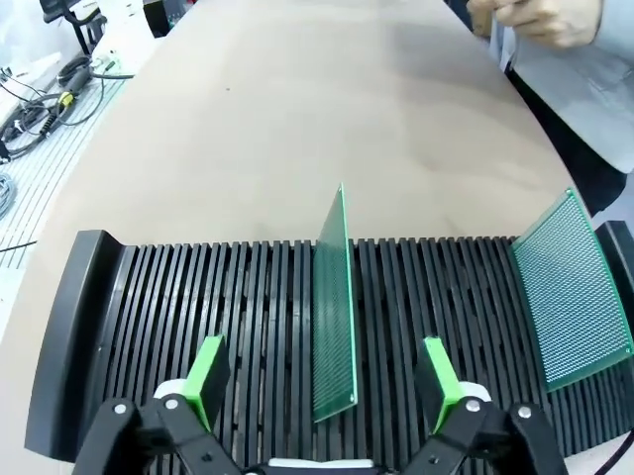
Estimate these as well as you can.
<question>Point column 532, row 270 is how far from the camera in mm? Number only.</question>
<answer>227</answer>
<question>What's the 3D distance point column 532, row 270 to point column 317, row 262 in mm? Number only.</question>
<answer>159</answer>
<question>Which one is more in the foreground, point column 317, row 262 or point column 358, row 173?</question>
<answer>point column 317, row 262</answer>
<question>Which is closer: point column 167, row 58, point column 472, row 328?</question>
<answer>point column 472, row 328</answer>
<question>Identify the one closer to the camera: point column 290, row 119 or point column 323, row 301.</question>
<answer>point column 323, row 301</answer>
<question>I need the actual distance from point column 290, row 119 to point column 323, row 301, not the on-screen one. In mm, please. Number only.</question>
<answer>246</answer>
<question>How long would a straight line from point column 472, row 328 to point column 358, row 173 be in mm? Number only.</question>
<answer>177</answer>
